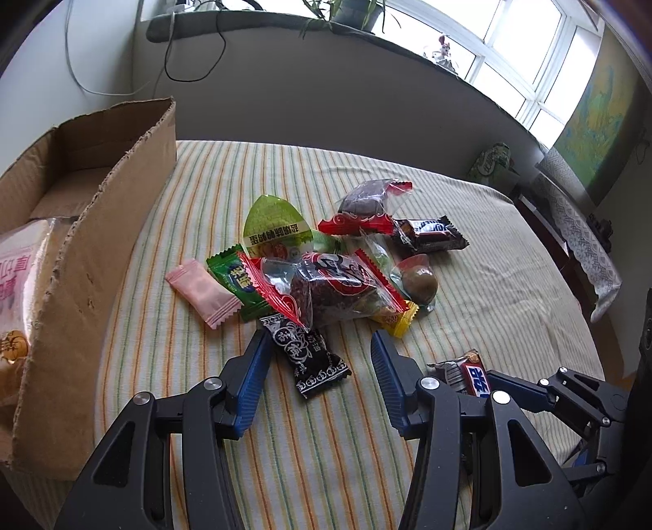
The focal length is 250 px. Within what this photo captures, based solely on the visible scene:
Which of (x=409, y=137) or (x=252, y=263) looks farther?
(x=409, y=137)

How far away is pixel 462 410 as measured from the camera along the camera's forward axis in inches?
2.50

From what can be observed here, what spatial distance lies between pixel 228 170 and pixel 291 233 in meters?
0.108

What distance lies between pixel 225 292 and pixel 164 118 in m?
0.125

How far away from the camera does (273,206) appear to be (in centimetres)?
14.4

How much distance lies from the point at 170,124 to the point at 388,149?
666 millimetres

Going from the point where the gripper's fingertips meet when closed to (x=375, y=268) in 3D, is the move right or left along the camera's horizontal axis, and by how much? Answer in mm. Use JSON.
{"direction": "right", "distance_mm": 34}

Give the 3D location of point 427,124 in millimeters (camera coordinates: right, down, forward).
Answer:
(316, -437, 607)

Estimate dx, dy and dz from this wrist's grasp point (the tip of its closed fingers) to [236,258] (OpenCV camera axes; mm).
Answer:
(-50, -43, 13)

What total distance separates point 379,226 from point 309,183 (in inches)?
3.59

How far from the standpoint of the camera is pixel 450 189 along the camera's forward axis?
0.305 metres

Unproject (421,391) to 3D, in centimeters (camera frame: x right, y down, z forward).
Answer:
(3.3, 4.0, 7.1)

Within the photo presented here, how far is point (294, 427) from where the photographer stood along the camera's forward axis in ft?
0.326

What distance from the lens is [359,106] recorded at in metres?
0.545

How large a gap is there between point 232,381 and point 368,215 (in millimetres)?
127

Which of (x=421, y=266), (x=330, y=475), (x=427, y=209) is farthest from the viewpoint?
(x=427, y=209)

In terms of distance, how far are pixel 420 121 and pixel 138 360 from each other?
79.3 cm

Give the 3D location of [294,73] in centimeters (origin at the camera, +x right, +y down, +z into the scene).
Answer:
(-6.3, -46.4, 45.0)

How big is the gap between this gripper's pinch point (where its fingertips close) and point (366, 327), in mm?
30

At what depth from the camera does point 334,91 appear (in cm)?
50.6

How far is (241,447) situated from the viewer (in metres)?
0.087

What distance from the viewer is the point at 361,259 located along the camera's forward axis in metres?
0.152

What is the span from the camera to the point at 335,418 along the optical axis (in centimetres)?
10.6

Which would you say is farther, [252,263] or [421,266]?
[421,266]

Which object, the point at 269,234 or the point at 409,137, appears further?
the point at 409,137

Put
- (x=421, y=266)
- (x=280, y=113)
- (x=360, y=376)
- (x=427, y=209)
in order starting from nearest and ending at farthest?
1. (x=360, y=376)
2. (x=421, y=266)
3. (x=427, y=209)
4. (x=280, y=113)

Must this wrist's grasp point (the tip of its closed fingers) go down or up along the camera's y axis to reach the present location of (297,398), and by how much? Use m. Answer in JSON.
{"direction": "down", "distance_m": 0.026}
